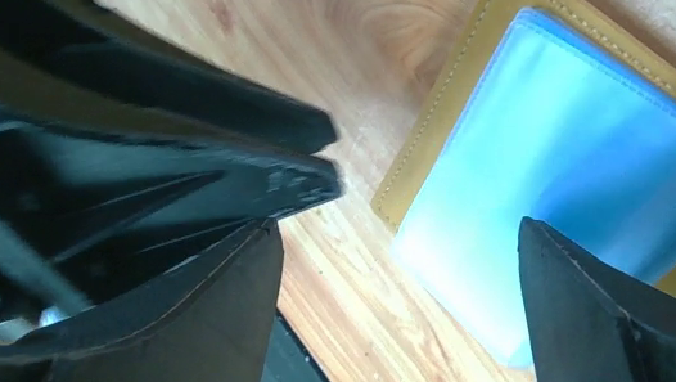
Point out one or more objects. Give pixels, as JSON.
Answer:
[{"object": "holder", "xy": [420, 160]}]

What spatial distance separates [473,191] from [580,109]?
0.041m

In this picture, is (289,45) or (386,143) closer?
(386,143)

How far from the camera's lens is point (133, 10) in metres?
0.326

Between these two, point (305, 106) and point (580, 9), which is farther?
point (305, 106)

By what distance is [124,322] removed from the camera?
82mm

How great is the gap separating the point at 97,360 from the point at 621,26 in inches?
5.04

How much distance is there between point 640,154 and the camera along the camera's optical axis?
0.121 metres

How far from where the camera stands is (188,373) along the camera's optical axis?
0.089 m

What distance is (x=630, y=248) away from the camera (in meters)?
0.131

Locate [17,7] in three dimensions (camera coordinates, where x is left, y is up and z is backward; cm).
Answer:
(8.3, 4.8, -15.0)

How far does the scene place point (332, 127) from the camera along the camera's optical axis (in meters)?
0.183

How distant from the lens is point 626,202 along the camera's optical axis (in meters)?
0.128

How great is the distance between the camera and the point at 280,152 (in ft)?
0.523

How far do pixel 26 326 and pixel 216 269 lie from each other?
8.4 centimetres

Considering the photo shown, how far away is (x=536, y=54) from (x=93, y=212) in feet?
0.408

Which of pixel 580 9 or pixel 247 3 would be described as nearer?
pixel 580 9

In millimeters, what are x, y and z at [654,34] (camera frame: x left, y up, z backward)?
(-75, 37, -121)
